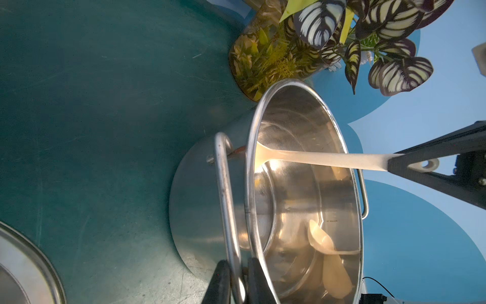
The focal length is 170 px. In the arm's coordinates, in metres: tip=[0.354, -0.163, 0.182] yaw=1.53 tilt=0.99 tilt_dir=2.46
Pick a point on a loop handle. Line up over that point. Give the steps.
Loop handle: pixel (223, 184)
Spot straight below the gripper: (240, 255)
Offset right in the image ≈ -0.006 m
Offset up in the image ≈ 0.038 m
Image right, in the arm's axes = (cos(yaw), sin(yaw)) = (cos(1.53), sin(1.53)) = (0.041, 0.999)
Image up, in the arm's axes = (-sin(yaw), cos(yaw)) = (-0.999, 0.041)
Move = offset right × image right + offset up × image up = -0.006 × (0.041, 0.999) + 0.038 × (-0.999, 0.041) = (-0.038, -0.004) m
Target = tip + move = (0.354, -0.163) + (-0.038, -0.004) = (0.316, -0.167) m
Length of the move = √((-0.038)² + (-0.004)²) = 0.038 m
Lined up already (within 0.02 m)? 0.038 ≥ 0.02, so no
